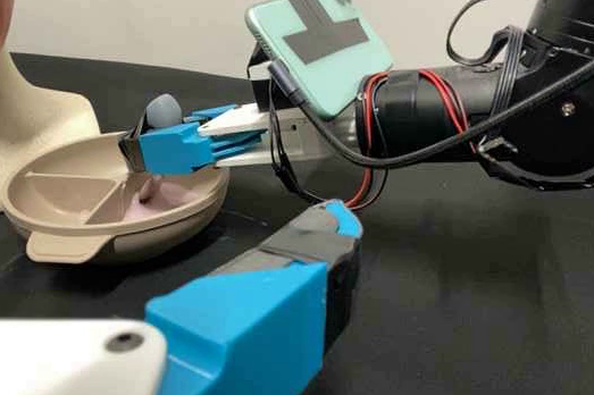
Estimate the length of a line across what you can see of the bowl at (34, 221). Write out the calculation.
True size: about 15.9 cm
Edge pixels: (3, 198), (224, 198)
Size in pixels = 224 - 3 = 221 px
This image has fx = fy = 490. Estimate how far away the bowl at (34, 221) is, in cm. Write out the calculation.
Depth = focal length * true size / size in pixels = 490 * 15.9 / 221 = 35.3 cm
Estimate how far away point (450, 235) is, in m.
0.40
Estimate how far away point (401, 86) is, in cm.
29.2
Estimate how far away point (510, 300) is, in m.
0.34
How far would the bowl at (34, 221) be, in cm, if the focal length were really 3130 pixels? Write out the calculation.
Depth = focal length * true size / size in pixels = 3130 * 15.9 / 221 = 225.2 cm
